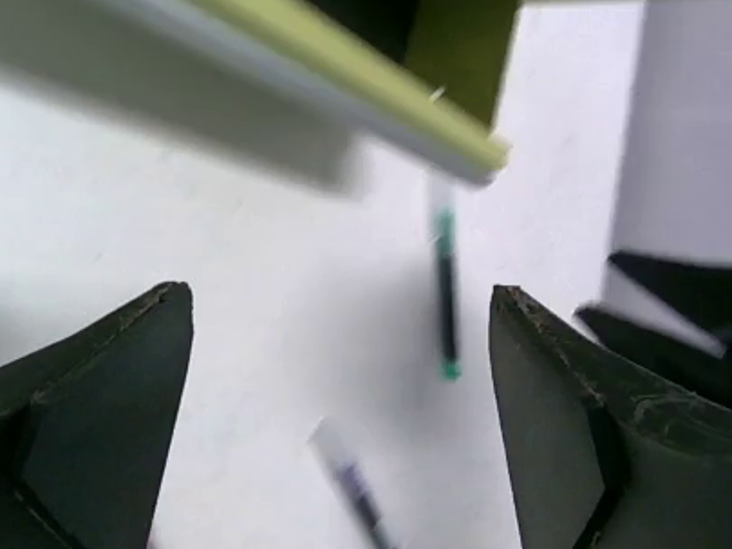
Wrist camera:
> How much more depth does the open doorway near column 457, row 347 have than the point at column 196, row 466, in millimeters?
not found
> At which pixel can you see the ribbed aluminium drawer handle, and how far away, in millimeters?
no ribbed aluminium drawer handle in view
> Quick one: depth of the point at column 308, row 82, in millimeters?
200 millimetres
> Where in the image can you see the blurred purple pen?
column 362, row 501
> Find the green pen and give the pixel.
column 443, row 304
